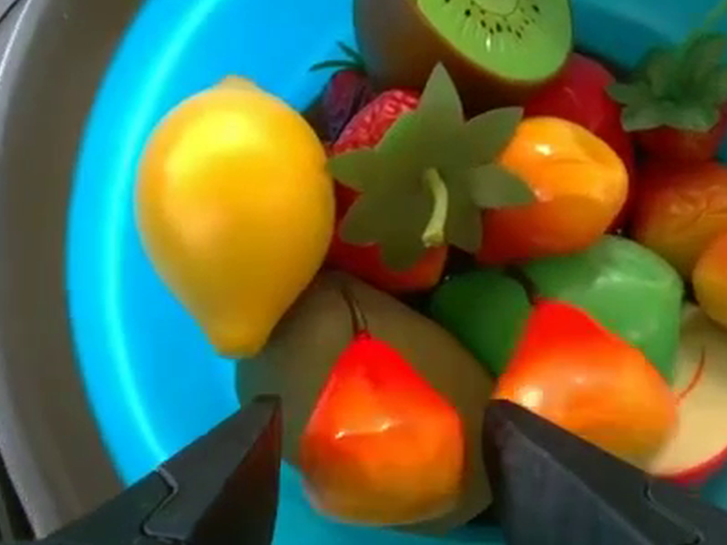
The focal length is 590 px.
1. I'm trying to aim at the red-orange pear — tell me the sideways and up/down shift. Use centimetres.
Left by 0.2 cm and up by 0.5 cm.
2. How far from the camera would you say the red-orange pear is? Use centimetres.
9.9 cm.
